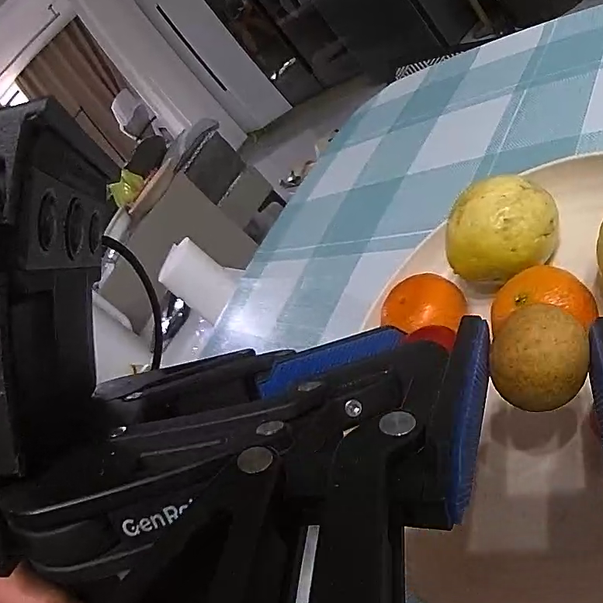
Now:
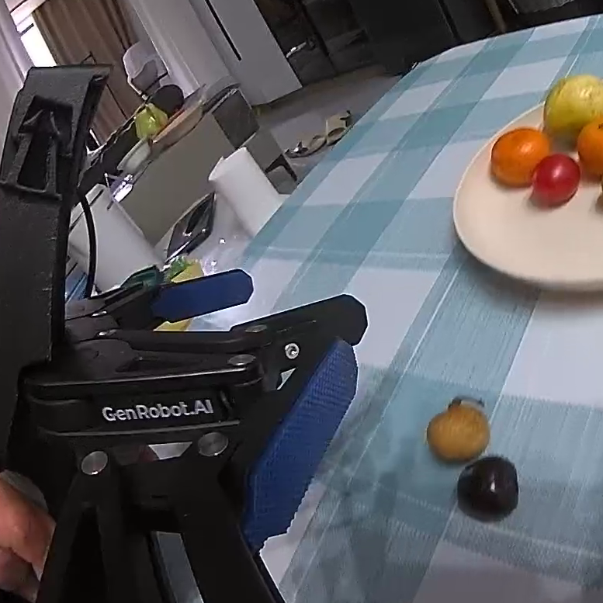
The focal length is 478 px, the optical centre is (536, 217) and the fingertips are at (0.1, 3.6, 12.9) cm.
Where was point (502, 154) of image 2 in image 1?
[394, 321]
